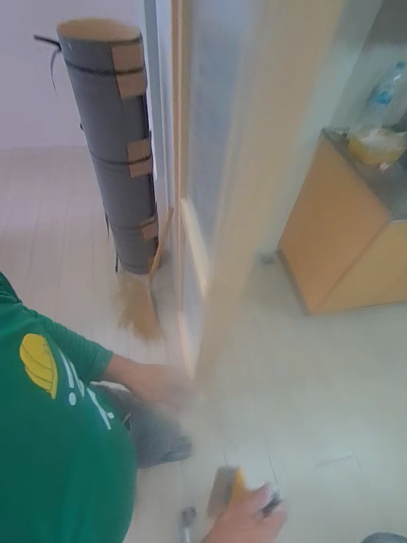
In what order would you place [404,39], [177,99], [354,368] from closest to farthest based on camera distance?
[177,99] < [404,39] < [354,368]

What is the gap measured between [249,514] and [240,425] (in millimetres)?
907

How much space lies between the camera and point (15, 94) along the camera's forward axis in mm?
1090

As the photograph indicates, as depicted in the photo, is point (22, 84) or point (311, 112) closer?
point (22, 84)

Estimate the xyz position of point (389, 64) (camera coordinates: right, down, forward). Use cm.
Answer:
(68.8, -76.6, 102.2)

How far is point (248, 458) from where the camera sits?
1.215 meters

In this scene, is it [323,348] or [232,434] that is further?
[323,348]

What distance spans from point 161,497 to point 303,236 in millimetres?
1289

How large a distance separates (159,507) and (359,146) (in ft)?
5.355

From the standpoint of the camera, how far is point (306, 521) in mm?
1106

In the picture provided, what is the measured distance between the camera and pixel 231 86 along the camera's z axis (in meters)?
0.642

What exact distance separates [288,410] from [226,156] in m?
1.164

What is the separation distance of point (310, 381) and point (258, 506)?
3.464 ft

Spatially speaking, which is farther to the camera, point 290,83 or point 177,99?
point 177,99

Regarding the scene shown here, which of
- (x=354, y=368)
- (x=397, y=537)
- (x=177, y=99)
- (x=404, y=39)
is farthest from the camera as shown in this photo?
(x=354, y=368)

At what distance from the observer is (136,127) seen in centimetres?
100.7

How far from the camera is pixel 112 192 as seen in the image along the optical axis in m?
1.218

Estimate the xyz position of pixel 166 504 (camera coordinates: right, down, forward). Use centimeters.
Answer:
(-14.7, 92.1, 109.5)

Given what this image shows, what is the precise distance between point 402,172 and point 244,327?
928 mm

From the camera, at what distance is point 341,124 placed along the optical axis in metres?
1.240

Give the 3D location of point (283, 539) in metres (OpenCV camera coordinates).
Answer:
(0.317, 1.058, 1.092)

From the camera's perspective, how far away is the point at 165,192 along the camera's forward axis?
76.54 inches

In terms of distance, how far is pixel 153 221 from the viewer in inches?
52.80
